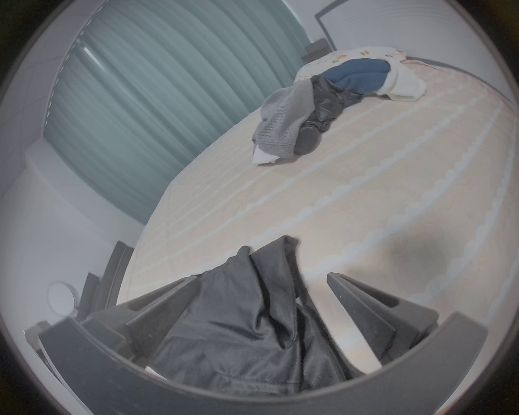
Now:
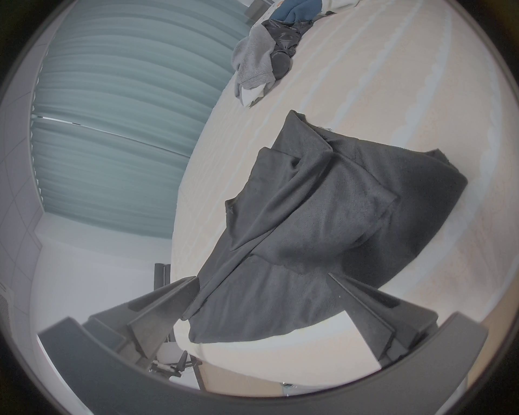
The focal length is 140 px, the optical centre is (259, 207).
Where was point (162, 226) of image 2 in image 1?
[139, 209]
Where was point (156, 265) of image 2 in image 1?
[119, 243]
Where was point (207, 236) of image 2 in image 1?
[169, 270]
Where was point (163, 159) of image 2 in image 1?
[168, 149]
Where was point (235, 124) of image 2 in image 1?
[238, 171]
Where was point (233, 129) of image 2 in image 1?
[234, 175]
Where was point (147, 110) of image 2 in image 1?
[173, 97]
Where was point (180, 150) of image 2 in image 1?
[186, 148]
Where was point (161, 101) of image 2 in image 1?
[190, 94]
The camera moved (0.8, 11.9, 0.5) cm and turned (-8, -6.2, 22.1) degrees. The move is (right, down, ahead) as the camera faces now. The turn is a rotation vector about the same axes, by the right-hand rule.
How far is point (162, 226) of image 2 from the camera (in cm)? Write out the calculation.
Same point in image 1: (139, 209)
Lens distortion: too large to triangulate
Depth by eye ≈ 198.9 cm
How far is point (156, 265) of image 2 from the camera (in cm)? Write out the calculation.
Same point in image 1: (119, 243)
Lens distortion: too large to triangulate
Depth by eye ≈ 182.3 cm
